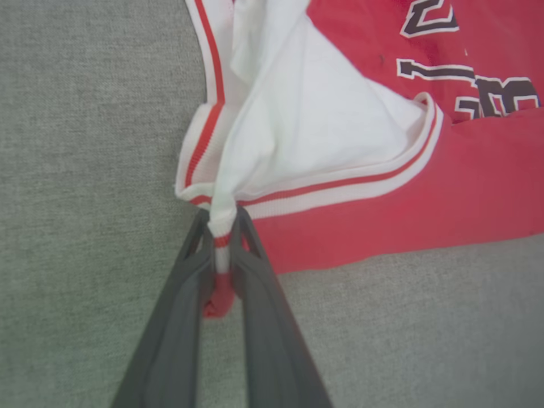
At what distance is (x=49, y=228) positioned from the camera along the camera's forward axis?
0.340ft

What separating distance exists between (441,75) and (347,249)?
0.130 metres

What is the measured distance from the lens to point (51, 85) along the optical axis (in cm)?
10.8

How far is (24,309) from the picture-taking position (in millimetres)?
98

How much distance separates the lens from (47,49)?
0.109m

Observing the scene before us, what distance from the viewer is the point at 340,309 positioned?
153 mm

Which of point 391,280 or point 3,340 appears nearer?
point 3,340

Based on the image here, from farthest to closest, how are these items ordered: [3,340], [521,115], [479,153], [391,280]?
[521,115], [479,153], [391,280], [3,340]

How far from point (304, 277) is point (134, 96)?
0.122 metres

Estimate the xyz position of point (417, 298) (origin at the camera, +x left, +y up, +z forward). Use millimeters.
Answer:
(-84, -55, 174)

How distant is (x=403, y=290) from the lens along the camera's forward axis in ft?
0.556

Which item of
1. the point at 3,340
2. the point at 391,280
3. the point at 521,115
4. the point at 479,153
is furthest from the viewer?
the point at 521,115

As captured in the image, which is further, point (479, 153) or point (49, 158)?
point (479, 153)

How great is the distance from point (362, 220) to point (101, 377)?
0.141m

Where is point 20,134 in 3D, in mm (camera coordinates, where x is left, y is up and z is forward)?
(106, 29, 102)

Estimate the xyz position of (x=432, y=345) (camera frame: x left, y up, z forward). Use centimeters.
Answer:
(-9.5, -8.5, 17.8)

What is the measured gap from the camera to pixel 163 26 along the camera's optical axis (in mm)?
131

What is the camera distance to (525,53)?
0.786ft

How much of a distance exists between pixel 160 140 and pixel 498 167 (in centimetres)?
21.2

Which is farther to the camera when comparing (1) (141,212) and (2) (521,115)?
(2) (521,115)

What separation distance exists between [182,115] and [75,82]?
5.0 centimetres

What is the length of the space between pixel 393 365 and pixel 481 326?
74 mm

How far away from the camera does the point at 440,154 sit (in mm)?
176
